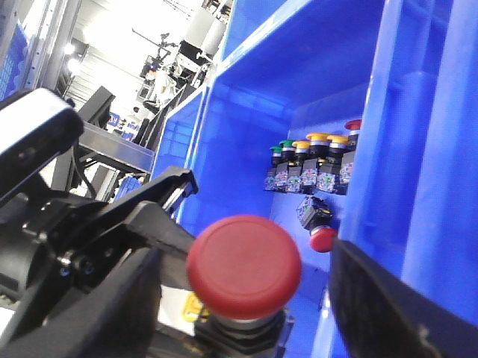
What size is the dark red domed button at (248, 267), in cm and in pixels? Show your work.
Physical size ≈ 3.7 cm
Edges: (187, 267), (300, 267)
Apparent size = 300 − 187 = 113 px
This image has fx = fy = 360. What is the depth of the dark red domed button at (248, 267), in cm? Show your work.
Distance from the camera = focal length × physical size ÷ apparent size = 360 × 3.7 ÷ 113 = 11.8 cm
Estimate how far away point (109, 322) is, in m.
0.08
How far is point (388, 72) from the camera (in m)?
0.20
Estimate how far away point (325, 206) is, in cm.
47.3
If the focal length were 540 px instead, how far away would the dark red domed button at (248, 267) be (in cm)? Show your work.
Distance from the camera = focal length × physical size ÷ apparent size = 540 × 3.7 ÷ 113 = 17.7 cm
